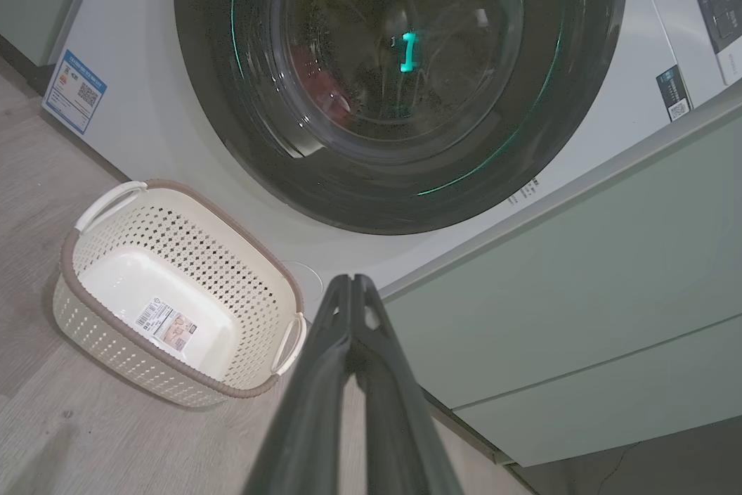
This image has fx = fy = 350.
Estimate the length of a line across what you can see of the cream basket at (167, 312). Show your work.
Real size ≈ 25.3 cm
Endpoints: (118, 373), (238, 226)
Apparent size = √((238 − 118)² + (373 − 226)²) = 190 px
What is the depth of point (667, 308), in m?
0.598
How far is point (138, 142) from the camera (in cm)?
53.8
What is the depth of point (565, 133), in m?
0.404
